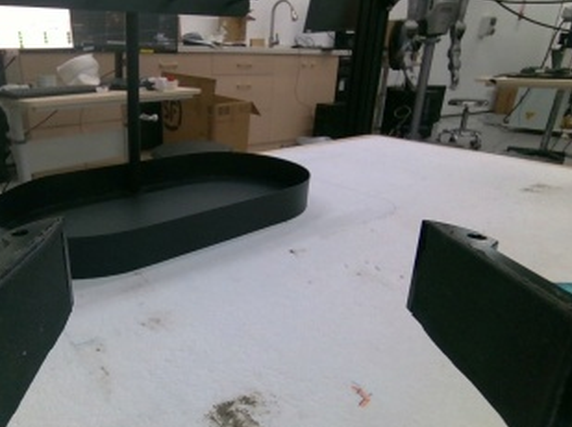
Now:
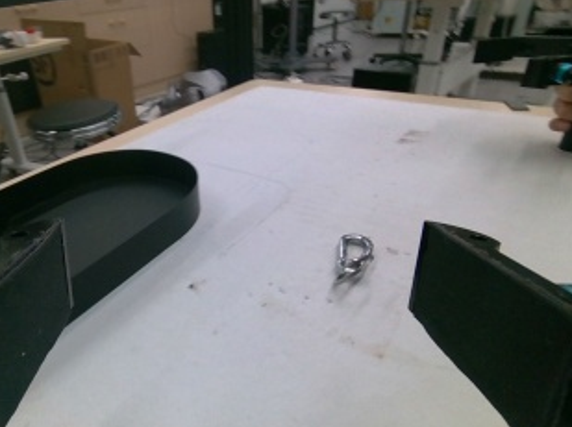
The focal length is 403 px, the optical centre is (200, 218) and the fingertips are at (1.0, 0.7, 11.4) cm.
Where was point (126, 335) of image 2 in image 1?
[229, 270]
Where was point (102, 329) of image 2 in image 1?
[209, 263]
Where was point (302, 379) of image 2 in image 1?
[389, 326]
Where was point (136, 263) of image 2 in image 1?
[245, 226]
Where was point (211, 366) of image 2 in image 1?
[303, 302]
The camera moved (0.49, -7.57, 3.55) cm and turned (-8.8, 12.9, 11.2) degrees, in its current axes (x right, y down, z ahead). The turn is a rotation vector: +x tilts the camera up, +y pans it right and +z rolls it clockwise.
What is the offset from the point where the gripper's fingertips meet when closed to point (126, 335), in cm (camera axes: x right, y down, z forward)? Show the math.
Same point in image 1: (229, 270)
Lens distortion: small
Corrected for the turn = (229, 270) rotated by (8.8, -12.9, -11.2) degrees = (142, 210)
Parallax in y = 210 - 335 = -125 px
Pixels from centre = 210 - 218 = -8 px
Depth = (focal length * move down - pixels from centre * move ahead) / parallax = (403 * (-7.57) - (-8) * 3.55) / (-125) = (-3050.71 - (-28.4)) / (-125) = -3022.31 / (-125) = 24.2 cm
Right of the camera = (x - centre x) * depth / focal length = (126 - 200) * 24.2 / 403 = -4.4 cm
Down from the camera = (y - centre y) * depth / focal length = (335 - 218) * 24.2 / 403 = 7.0 cm
Offset = (right, down, depth) - fingertips = (-4.4, 7.0, 24.2) - (1.0, 0.7, 11.4) = (-5.4, 6.3, 12.8) cm
Is that point where the fingertips would close? no
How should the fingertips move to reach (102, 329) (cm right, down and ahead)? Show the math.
Same point in image 1: (209, 263)
Lens distortion: small
Corrected for the turn = (209, 263) rotated by (8.8, -12.9, -11.2) degrees = (120, 208)
Parallax in y = 208 - 329 = -121 px
Pixels from centre = 208 - 218 = -10 px
Depth = (focal length * move down - pixels from centre * move ahead) / parallax = (403 * (-7.57) - (-10) * 3.55) / (-121) = (-3050.71 - (-35.5)) / (-121) = -3015.21 / (-121) = 24.9 cm
Right of the camera = (x - centre x) * depth / focal length = (102 - 200) * 24.9 / 403 = -6.1 cm
Down from the camera = (y - centre y) * depth / focal length = (329 - 218) * 24.9 / 403 = 6.9 cm
Offset = (right, down, depth) - fingertips = (-6.1, 6.9, 24.9) - (1.0, 0.7, 11.4) = (-7.1, 6.2, 13.5) cm
Is that point where the fingertips would close? no
